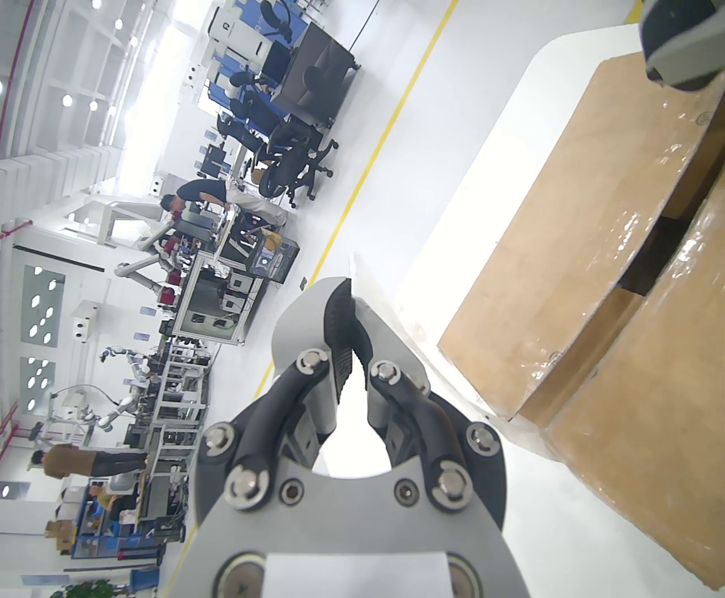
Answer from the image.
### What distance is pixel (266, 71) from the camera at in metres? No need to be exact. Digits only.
2.9

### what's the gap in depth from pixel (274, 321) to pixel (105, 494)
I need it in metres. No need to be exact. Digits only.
1.1

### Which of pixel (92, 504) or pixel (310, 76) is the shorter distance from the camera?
pixel (310, 76)

